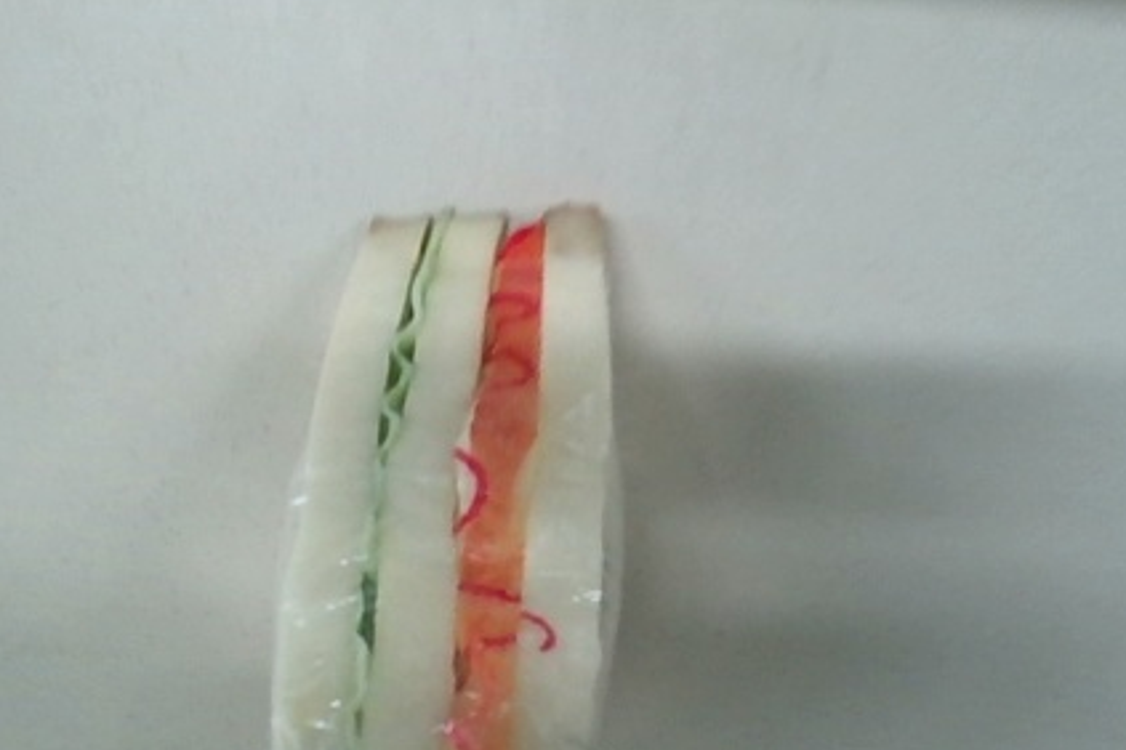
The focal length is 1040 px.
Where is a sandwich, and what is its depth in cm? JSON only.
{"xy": [451, 567], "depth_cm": 15.0}
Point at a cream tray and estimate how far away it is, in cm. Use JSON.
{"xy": [988, 222], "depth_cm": 20.1}
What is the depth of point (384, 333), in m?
0.174
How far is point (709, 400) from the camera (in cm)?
21.2
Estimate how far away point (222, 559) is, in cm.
22.6
